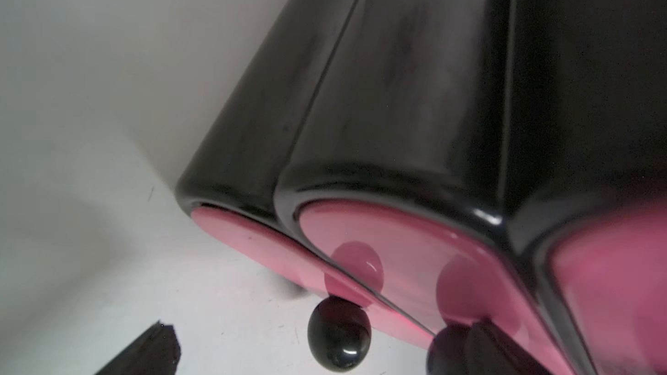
Right now, the bottom knob seen at <340, 332> is 4 cm from the gripper tips.
